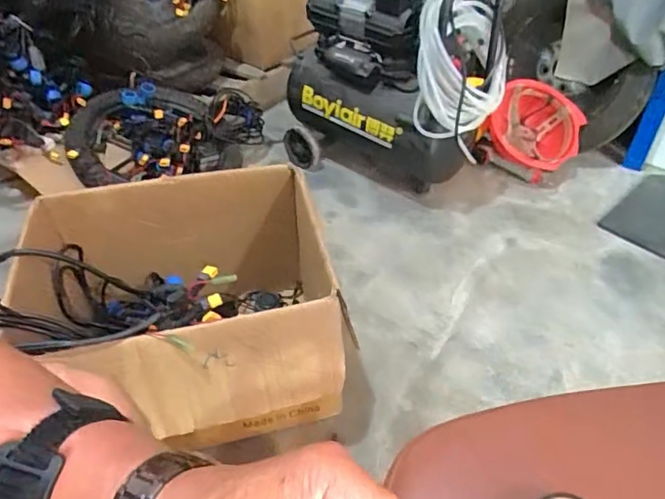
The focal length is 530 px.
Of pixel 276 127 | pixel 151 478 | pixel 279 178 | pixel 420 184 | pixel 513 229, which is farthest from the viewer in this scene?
pixel 276 127

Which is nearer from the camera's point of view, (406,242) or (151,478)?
(151,478)

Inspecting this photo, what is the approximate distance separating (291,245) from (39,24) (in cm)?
76.1

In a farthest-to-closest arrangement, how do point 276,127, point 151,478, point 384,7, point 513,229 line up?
point 276,127, point 513,229, point 384,7, point 151,478

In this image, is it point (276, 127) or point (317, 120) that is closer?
point (317, 120)

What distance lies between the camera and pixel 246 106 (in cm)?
139.9

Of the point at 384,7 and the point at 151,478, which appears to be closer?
the point at 151,478

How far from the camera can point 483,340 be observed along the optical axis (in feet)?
3.25

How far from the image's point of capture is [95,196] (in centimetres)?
85.0

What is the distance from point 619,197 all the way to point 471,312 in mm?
550

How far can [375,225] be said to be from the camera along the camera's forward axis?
3.987 feet

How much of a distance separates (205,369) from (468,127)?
72.5 cm

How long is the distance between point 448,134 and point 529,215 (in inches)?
12.74

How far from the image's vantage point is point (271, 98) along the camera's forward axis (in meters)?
1.58

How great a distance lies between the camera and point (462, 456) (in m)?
0.35

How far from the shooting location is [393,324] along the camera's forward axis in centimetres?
98.7

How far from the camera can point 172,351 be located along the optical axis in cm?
63.9

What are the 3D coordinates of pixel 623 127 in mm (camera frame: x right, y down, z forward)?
(720, -301, 1250)

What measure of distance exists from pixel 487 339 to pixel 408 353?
16.6 cm

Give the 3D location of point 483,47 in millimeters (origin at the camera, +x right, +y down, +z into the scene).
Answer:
(333, -437, 1139)

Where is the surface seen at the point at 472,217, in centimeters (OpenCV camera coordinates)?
(33.2, -7.5, 120.9)

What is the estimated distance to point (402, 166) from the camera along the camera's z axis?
4.180 ft

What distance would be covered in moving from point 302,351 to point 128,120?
0.79m
